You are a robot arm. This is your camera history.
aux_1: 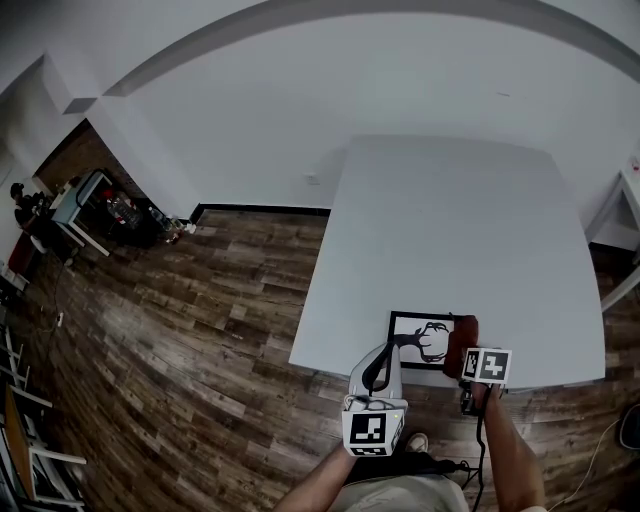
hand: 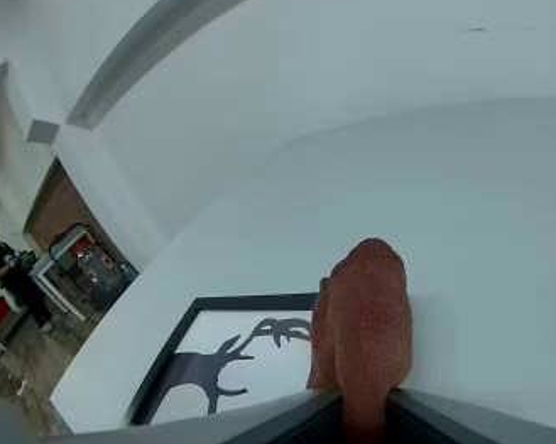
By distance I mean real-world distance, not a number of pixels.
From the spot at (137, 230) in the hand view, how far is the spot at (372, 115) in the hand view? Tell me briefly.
Approximately 1765 millimetres.
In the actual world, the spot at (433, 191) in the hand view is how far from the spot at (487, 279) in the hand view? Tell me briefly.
roughly 153 millimetres
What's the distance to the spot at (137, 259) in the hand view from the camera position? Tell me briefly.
Looks like 2032 millimetres.
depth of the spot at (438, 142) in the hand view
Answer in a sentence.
It's roughly 391 millimetres from the lens.
